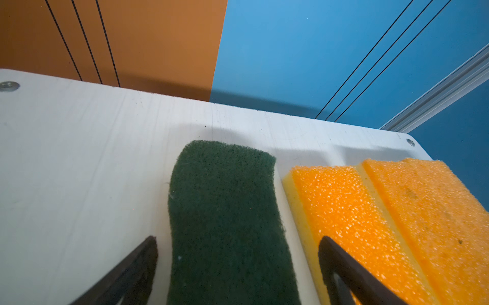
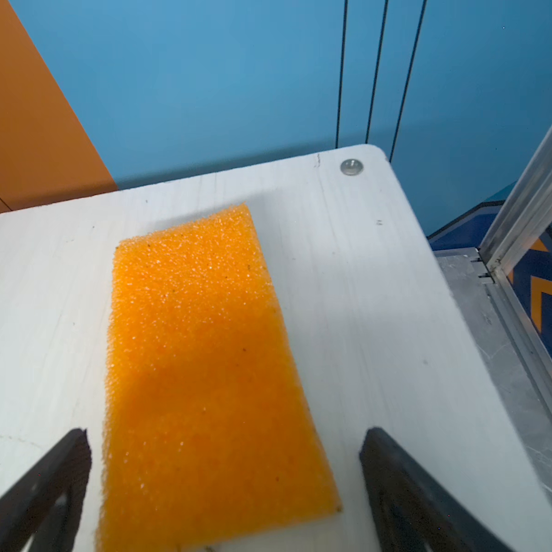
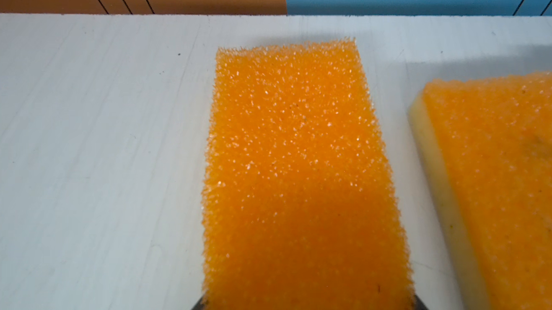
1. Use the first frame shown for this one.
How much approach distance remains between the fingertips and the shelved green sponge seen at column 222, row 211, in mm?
11 mm
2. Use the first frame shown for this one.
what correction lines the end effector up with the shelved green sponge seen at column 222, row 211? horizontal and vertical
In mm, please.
8 mm left, then 15 mm up
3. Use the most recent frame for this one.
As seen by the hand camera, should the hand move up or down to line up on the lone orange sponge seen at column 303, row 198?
up
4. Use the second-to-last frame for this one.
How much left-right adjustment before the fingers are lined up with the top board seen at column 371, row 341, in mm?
56 mm right
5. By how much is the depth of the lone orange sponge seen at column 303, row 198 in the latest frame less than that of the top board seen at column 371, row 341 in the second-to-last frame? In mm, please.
23 mm
